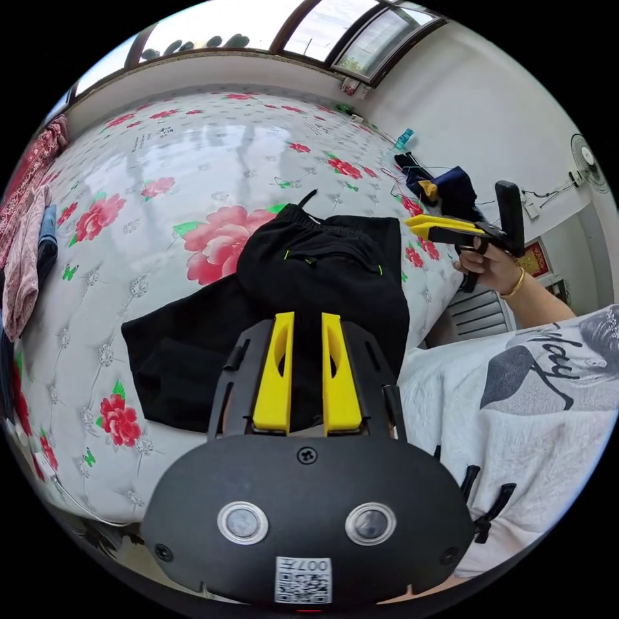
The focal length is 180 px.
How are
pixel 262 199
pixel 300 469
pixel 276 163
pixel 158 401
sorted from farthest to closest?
pixel 276 163 → pixel 262 199 → pixel 158 401 → pixel 300 469

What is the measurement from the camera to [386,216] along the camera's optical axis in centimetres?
48.2

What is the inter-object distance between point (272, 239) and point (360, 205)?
344mm

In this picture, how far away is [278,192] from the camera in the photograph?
0.343 m

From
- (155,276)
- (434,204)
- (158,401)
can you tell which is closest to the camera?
(158,401)

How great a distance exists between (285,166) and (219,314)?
1.423 ft

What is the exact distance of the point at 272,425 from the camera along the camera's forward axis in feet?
0.195

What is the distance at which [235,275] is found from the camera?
0.817 feet

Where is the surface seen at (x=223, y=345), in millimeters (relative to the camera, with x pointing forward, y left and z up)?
(218, 115, -40)

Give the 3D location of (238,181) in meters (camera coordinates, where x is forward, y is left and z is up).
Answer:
(0.315, 0.161, 0.291)

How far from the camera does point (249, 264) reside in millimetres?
233

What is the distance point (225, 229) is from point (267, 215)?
8.7cm

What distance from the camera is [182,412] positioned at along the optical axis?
162mm

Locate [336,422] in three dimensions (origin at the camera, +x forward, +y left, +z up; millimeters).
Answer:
(62, -10, -41)

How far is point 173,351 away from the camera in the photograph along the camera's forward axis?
18.0cm

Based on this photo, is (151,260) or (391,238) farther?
(391,238)

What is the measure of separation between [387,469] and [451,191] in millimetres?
1065

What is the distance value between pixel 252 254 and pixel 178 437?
0.877 ft

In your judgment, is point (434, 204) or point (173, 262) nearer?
point (173, 262)

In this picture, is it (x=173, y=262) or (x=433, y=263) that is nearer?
(x=173, y=262)

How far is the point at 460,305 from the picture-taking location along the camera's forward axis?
4.360ft

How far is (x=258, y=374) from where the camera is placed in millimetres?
78

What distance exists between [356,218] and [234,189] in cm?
28.6
